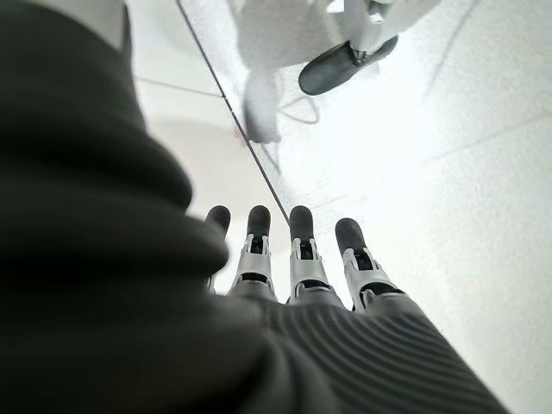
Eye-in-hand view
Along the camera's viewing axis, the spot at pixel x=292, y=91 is 51.9 centimeters out.
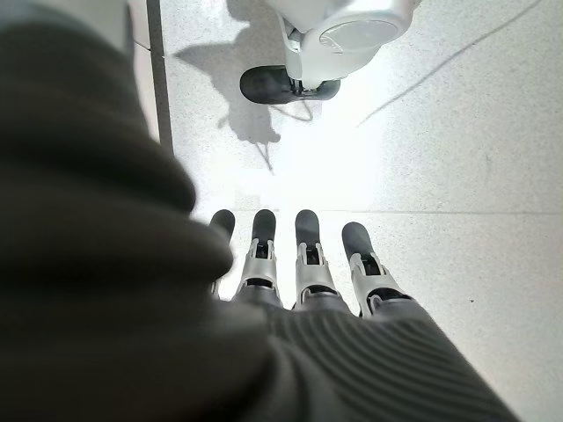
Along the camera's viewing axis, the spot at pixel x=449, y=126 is 44.0 centimeters out.
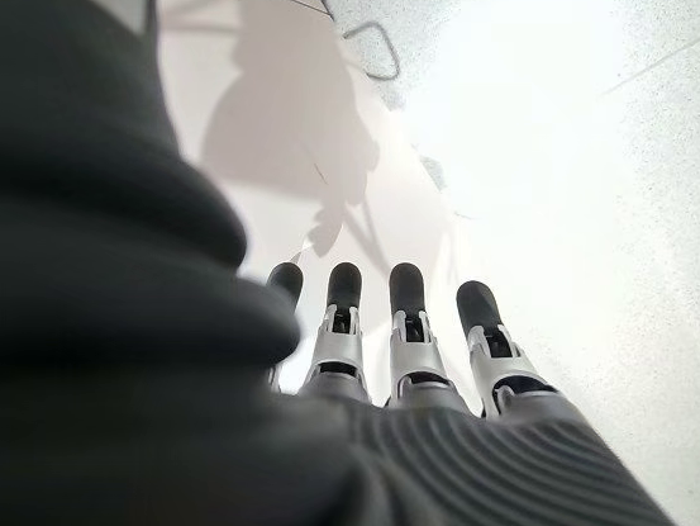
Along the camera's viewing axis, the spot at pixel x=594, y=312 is 66.7 centimeters out.
